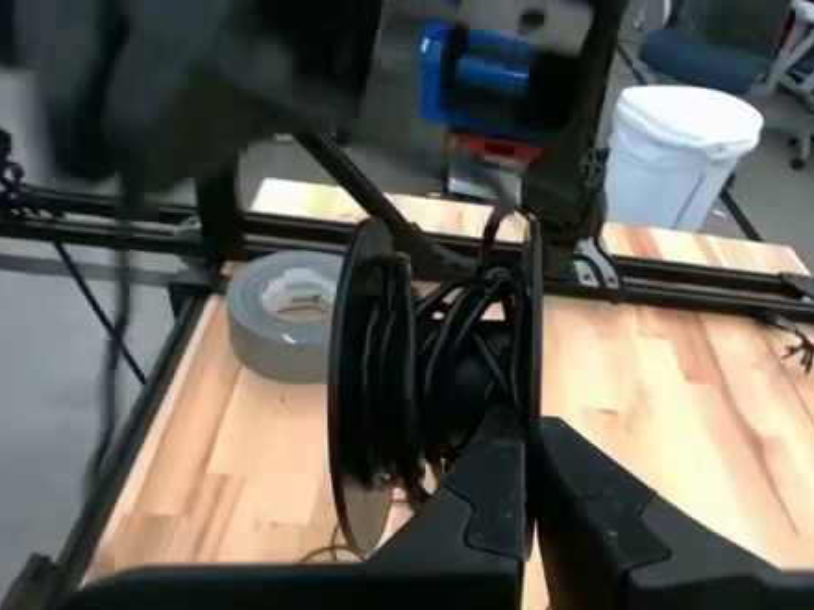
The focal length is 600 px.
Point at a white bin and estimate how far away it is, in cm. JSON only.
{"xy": [685, 130], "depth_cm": 164.9}
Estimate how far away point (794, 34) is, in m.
2.575
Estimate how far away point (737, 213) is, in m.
2.705
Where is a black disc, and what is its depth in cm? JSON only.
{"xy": [361, 488], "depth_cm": 11.5}
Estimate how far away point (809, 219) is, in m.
2.798
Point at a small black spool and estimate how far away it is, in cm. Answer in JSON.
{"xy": [435, 363], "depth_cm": 12.0}
